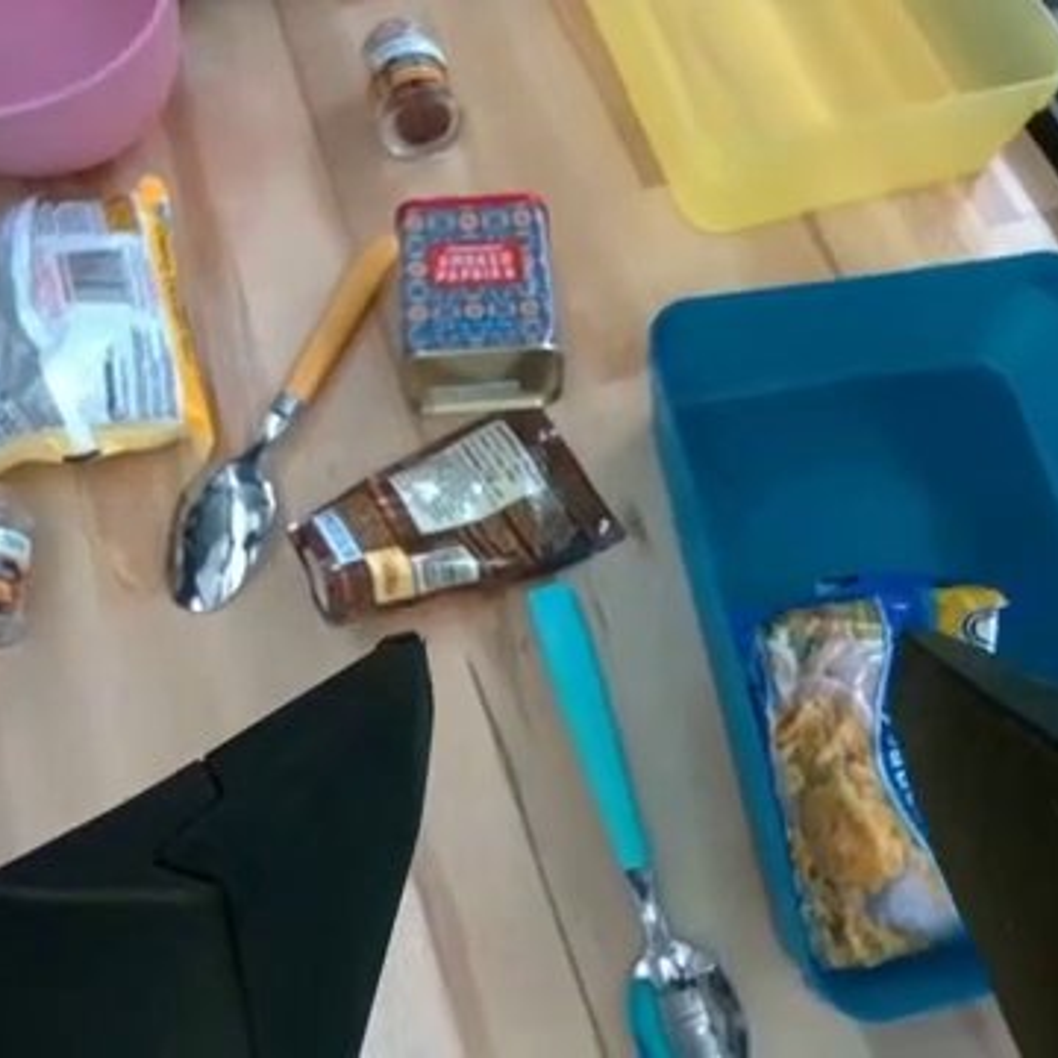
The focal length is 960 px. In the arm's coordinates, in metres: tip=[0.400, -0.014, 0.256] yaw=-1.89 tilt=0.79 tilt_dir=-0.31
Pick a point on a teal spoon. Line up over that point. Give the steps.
Teal spoon: at (606, 780)
Where the gripper would land: (633, 871)
Gap right in the picture ≈ -0.009 m
Gap up in the picture ≈ 0.032 m
Picture right, in the arm's axes = (cos(yaw), sin(yaw)) = (cos(-1.89), sin(-1.89)) = (-0.314, -0.949)
Picture up, in the arm's axes = (-sin(yaw), cos(yaw)) = (0.949, -0.314)
Move = gap right · picture right + gap up · picture up = -0.009 · (-0.314, -0.949) + 0.032 · (0.949, -0.314) = (0.033, -0.002) m
New position = tip + move = (0.400, -0.014) + (0.033, -0.002) = (0.433, -0.016) m
Distance to move = √(0.033² + (-0.002)²) = 0.033 m
Already lined up (within 0.02 m)? 0.033 ≥ 0.02, so no
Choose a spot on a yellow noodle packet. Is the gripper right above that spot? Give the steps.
Yellow noodle packet: at (853, 780)
Where the gripper would land: (633, 871)
Gap right in the picture ≈ 0.076 m
Gap up in the picture ≈ 0.027 m
Picture right, in the arm's axes = (cos(yaw), sin(yaw)) = (cos(-1.89), sin(-1.89)) = (-0.314, -0.949)
Picture up, in the arm's axes = (-sin(yaw), cos(yaw)) = (0.949, -0.314)
Move = gap right · picture right + gap up · picture up = 0.076 · (-0.314, -0.949) + 0.027 · (0.949, -0.314) = (0.002, -0.081) m
New position = tip + move = (0.400, -0.014) + (0.002, -0.081) = (0.402, -0.095) m
Distance to move = √(0.002² + (-0.081)²) = 0.081 m
Lined up (within 0.02 m)? 0.081 ≥ 0.02, so no
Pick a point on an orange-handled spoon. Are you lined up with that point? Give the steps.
Orange-handled spoon: at (295, 383)
Where the gripper would land: (633, 871)
Gap right in the picture ≈ -0.141 m
Gap up in the picture ≈ 0.195 m
Picture right, in the arm's axes = (cos(yaw), sin(yaw)) = (cos(-1.89), sin(-1.89)) = (-0.314, -0.949)
Picture up, in the arm's axes = (-sin(yaw), cos(yaw)) = (0.949, -0.314)
Move = gap right · picture right + gap up · picture up = -0.141 · (-0.314, -0.949) + 0.195 · (0.949, -0.314) = (0.229, 0.073) m
New position = tip + move = (0.400, -0.014) + (0.229, 0.073) = (0.629, 0.059) m
Distance to move = √(0.229² + 0.073²) = 0.240 m
Lined up (within 0.02 m)? 0.240 ≥ 0.02, so no
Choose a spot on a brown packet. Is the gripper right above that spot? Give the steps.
Brown packet: at (454, 527)
Where the gripper would land: (633, 871)
Gap right in the picture ≈ -0.070 m
Gap up in the picture ≈ 0.128 m
Picture right, in the arm's axes = (cos(yaw), sin(yaw)) = (cos(-1.89), sin(-1.89)) = (-0.314, -0.949)
Picture up, in the arm's axes = (-sin(yaw), cos(yaw)) = (0.949, -0.314)
Move = gap right · picture right + gap up · picture up = -0.070 · (-0.314, -0.949) + 0.128 · (0.949, -0.314) = (0.143, 0.026) m
New position = tip + move = (0.400, -0.014) + (0.143, 0.026) = (0.543, 0.012) m
Distance to move = √(0.143² + 0.026²) = 0.145 m
Lined up (within 0.02 m)? 0.145 ≥ 0.02, so no
